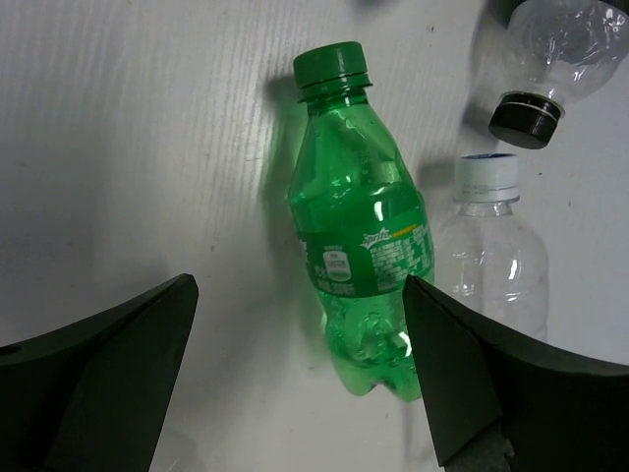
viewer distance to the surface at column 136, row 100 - 0.164 meters
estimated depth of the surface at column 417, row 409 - 0.254 meters
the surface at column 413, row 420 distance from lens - 0.255 meters
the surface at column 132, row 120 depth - 0.165 meters
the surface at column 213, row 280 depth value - 0.191 meters
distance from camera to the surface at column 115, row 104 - 0.161 meters
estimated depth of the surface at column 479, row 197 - 0.190 meters
